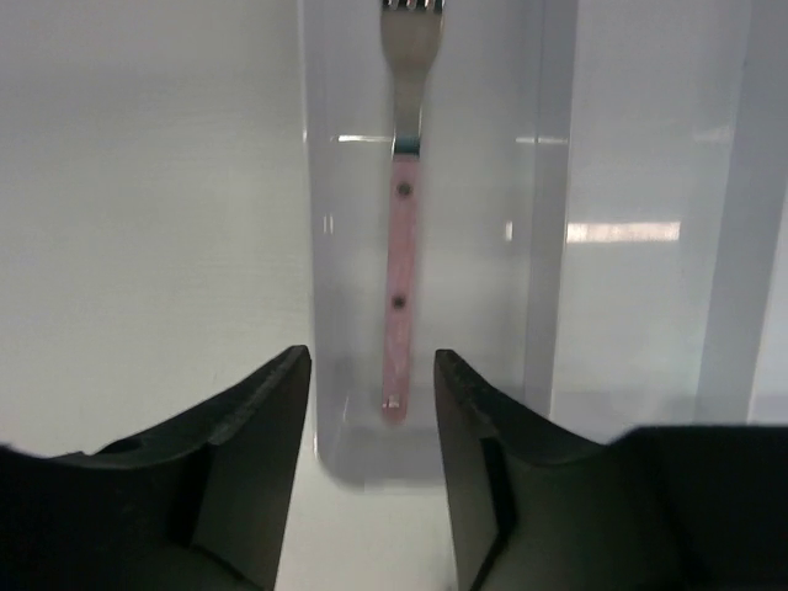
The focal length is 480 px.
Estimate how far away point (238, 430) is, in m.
0.083
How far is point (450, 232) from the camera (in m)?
0.198
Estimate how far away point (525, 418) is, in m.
0.089
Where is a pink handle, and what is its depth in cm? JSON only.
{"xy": [403, 202], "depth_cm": 19.5}
